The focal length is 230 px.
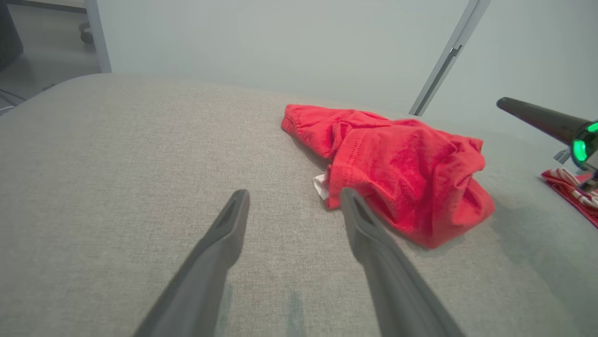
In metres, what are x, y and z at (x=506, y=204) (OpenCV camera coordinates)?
(0.267, 0.054, 0.286)

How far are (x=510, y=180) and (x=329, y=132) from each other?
1.014ft

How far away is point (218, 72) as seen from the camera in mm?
633

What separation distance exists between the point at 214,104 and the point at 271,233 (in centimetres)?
22.1

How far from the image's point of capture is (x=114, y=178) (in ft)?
0.628

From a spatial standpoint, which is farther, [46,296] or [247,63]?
[247,63]

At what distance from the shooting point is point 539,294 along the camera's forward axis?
0.661 ft

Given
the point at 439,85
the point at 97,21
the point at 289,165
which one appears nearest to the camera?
the point at 289,165

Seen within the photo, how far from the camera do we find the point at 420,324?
2.06 inches

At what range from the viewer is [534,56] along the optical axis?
2.456ft

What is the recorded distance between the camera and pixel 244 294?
0.491 feet

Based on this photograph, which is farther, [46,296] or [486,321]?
[486,321]

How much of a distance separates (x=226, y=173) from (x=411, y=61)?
2.402 feet

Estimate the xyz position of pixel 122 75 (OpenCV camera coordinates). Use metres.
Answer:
(-0.272, -0.136, 0.351)

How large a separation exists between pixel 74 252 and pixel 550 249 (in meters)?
0.444

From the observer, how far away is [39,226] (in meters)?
0.151

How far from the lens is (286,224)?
192 mm

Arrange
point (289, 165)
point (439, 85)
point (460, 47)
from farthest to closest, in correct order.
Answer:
1. point (439, 85)
2. point (460, 47)
3. point (289, 165)

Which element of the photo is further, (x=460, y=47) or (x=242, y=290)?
(x=460, y=47)

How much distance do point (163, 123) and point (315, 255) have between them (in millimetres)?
220

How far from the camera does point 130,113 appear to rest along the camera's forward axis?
0.881 feet

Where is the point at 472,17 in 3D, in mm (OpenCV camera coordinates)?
(515, -428, 655)
